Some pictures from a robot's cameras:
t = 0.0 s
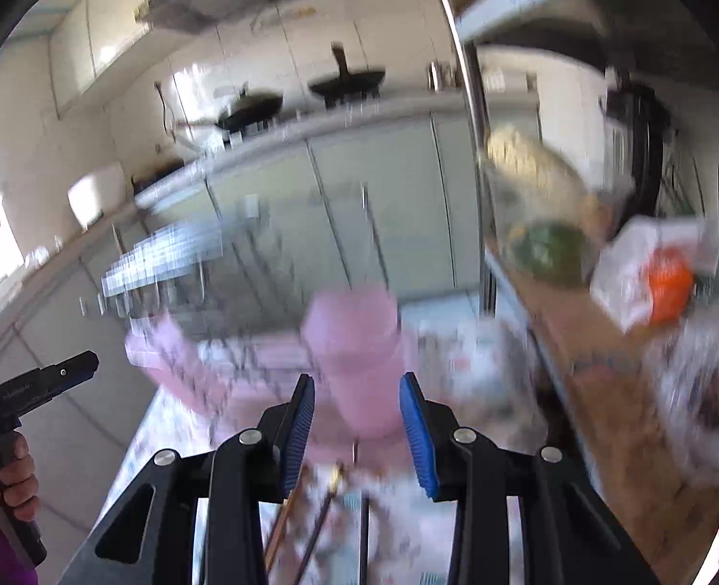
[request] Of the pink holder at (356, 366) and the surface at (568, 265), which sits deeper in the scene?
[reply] The surface at (568, 265).
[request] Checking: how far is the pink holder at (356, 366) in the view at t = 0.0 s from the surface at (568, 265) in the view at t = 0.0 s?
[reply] ~328 millimetres.
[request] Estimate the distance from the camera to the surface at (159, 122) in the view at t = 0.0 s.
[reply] ~1180 millimetres.
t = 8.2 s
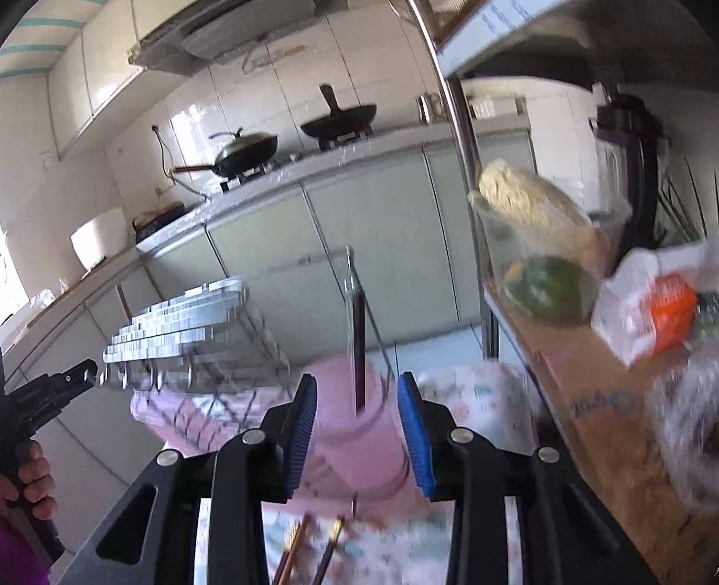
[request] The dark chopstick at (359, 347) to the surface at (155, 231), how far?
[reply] ~1363 millimetres.
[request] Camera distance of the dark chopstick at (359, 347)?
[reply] ~177 millimetres.
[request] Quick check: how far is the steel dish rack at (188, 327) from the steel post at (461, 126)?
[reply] ~440 millimetres.
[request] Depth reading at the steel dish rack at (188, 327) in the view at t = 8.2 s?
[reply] ~152 millimetres.
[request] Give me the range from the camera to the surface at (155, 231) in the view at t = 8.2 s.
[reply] ~1106 millimetres.
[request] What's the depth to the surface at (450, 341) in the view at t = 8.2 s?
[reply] ~1118 millimetres.
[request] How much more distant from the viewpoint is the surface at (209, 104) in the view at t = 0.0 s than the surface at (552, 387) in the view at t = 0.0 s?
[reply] ~882 millimetres.
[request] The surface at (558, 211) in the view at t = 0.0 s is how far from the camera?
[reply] ~330 millimetres.
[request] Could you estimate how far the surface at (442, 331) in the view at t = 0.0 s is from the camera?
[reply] ~359 millimetres.
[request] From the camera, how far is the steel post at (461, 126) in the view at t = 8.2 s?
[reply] ~381 millimetres.
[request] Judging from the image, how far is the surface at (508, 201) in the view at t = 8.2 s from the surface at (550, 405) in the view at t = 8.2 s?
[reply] ~272 millimetres.
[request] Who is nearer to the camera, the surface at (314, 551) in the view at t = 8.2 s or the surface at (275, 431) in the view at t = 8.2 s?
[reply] The surface at (275, 431) in the view at t = 8.2 s.
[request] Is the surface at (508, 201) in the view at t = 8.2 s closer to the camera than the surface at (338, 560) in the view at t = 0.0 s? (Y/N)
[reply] N.
